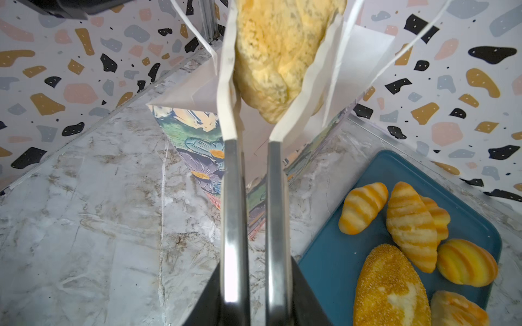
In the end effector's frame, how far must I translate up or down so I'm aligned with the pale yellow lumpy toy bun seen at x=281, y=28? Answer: In the tool frame, the vertical correction needed to align with the pale yellow lumpy toy bun seen at x=281, y=28 is 10.3 cm up.
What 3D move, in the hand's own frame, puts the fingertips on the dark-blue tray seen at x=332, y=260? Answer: In the tool frame, the offset from the fingertips to the dark-blue tray seen at x=332, y=260 is 14.1 cm right, 21.5 cm down and 15.9 cm forward.
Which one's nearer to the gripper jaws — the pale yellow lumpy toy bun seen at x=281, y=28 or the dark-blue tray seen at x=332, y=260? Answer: Of the pale yellow lumpy toy bun seen at x=281, y=28 and the dark-blue tray, the fingers are closer to the pale yellow lumpy toy bun.
